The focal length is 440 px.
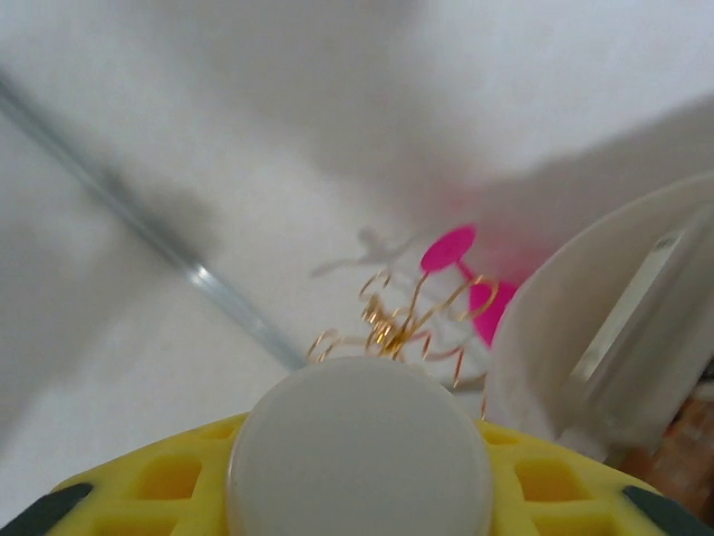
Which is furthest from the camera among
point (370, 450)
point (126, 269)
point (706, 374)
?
point (126, 269)

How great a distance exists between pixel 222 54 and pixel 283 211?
0.731 ft

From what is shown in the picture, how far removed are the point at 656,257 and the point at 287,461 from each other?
348mm

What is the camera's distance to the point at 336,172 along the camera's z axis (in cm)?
54.9

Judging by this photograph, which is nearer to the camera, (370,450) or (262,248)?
(370,450)

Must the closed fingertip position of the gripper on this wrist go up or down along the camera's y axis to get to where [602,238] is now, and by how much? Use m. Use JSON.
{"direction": "up", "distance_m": 0.063}

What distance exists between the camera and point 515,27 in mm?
361

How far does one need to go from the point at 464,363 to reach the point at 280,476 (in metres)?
0.705

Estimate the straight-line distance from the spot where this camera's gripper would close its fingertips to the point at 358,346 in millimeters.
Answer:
748

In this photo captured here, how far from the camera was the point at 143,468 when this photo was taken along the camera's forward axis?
67 millimetres

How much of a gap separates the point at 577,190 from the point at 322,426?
45.2 cm

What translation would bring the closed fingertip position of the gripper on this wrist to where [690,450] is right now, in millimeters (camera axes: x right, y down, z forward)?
(205, 74, 176)

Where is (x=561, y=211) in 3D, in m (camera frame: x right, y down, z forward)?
(0.218, -0.064, 0.465)

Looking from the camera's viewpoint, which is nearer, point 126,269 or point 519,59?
point 519,59

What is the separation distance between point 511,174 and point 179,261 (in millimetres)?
651

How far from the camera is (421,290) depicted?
25.45 inches

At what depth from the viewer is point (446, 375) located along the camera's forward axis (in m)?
0.775

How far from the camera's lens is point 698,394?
0.290 metres

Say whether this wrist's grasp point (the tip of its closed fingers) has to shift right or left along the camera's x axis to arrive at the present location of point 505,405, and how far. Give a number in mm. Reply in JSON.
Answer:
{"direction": "right", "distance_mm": 97}

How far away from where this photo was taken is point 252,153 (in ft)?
1.918

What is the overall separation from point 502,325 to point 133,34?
0.535 meters

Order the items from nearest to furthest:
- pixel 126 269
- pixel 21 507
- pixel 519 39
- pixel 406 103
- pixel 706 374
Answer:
pixel 706 374 → pixel 519 39 → pixel 406 103 → pixel 21 507 → pixel 126 269

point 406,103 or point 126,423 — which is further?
point 126,423

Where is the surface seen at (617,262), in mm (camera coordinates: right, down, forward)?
(214, -7, 358)

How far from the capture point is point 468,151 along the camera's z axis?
45.8cm

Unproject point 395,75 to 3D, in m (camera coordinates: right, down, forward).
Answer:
(0.038, -0.192, 0.428)

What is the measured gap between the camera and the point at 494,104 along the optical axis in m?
0.413
